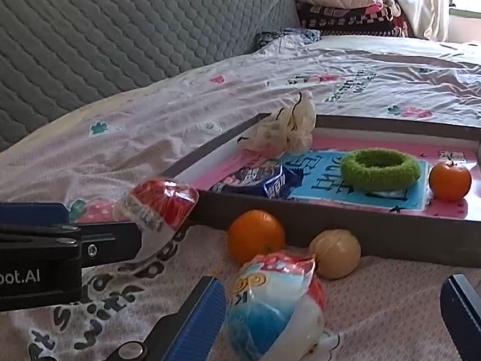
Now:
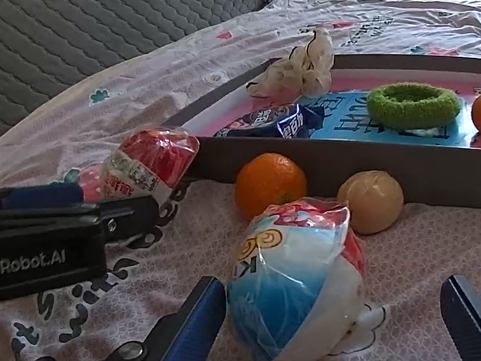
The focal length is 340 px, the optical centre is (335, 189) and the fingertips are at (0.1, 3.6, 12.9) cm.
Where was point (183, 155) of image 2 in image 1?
[185, 204]
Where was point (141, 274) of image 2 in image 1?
[147, 299]
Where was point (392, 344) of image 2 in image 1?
out of view
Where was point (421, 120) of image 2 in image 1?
[384, 184]
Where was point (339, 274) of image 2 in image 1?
[304, 307]
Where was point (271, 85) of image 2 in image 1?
[259, 142]
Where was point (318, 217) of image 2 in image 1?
[291, 266]
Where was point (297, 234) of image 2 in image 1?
[276, 277]
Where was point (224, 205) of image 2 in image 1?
[217, 248]
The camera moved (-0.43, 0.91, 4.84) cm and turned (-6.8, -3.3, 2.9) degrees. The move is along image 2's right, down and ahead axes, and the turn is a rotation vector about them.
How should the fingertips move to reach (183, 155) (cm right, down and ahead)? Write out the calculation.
Match in image 1: (185, 204)
Lens distortion: large, but it mostly cancels out here
Corrected for the turn = (185, 204) rotated by (6.8, 3.3, -2.9) degrees = (208, 171)
Shift in x = 208 - 183 = 25 px
Pixels from centre = 208 - 335 = -127 px
Depth = (focal length · move right - pixels from centre · move ahead) / shift = (340 · (-0.43) - (-127) · 4.84) / 25 = (-146.2 - (-614.68)) / 25 = 468.48 / 25 = 18.7 cm
Right of the camera ≈ -9.1 cm
Down from the camera ≈ -2.1 cm
From the fingertips = (right, down, depth) - fingertips = (-9.1, -2.1, 18.7) - (0.1, 3.6, 12.9) = (-9.2, -5.7, 5.8) cm
Between the fingers? no
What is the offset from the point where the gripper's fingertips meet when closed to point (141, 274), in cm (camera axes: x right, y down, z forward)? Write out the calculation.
Match in image 1: (147, 299)
Lens distortion: too large to triangulate
Depth ≈ 16.2 cm
Right of the camera ≈ -10.8 cm
Down from the camera ≈ 4.7 cm
From the fingertips = (right, down, depth) - fingertips = (-10.8, 4.7, 16.2) - (0.1, 3.6, 12.9) = (-10.9, 1.1, 3.3) cm
Between the fingers? no
